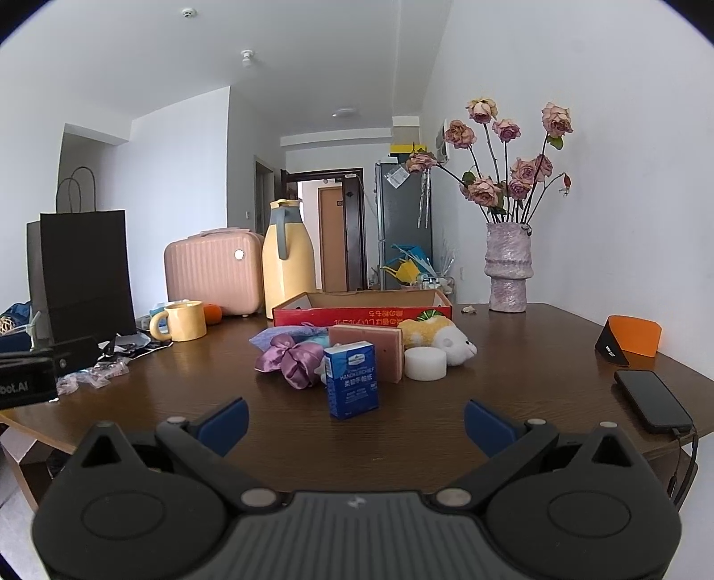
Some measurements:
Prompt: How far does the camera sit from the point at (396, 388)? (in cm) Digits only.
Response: 42.2

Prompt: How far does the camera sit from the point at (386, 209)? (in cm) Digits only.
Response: 330.7

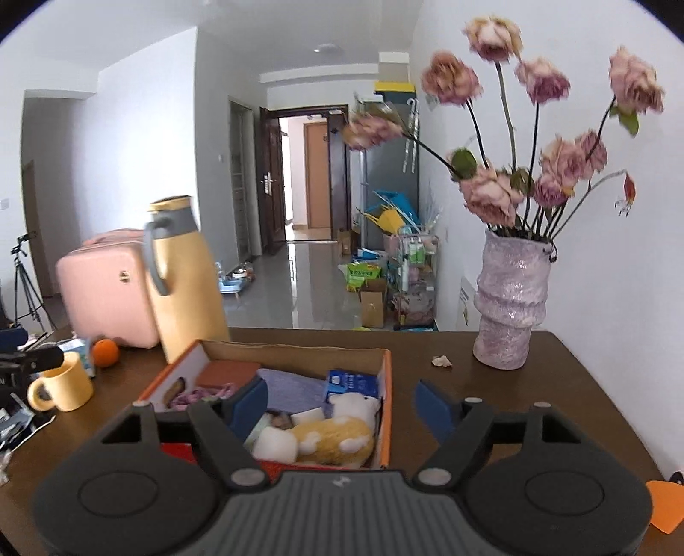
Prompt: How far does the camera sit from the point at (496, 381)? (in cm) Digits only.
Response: 49.7

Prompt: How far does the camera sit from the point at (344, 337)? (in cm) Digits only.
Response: 66.3

